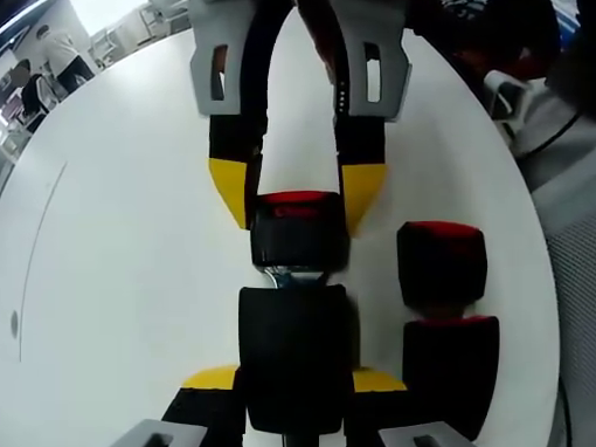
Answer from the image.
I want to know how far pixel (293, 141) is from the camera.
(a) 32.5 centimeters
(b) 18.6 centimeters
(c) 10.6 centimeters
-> b
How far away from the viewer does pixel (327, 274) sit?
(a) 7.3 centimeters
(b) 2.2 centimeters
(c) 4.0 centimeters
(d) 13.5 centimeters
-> d
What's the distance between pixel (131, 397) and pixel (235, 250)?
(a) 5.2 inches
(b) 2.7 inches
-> a
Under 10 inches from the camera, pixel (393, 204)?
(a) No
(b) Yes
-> b
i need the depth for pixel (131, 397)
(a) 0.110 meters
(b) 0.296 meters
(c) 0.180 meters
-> a
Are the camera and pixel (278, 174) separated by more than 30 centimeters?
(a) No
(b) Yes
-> a
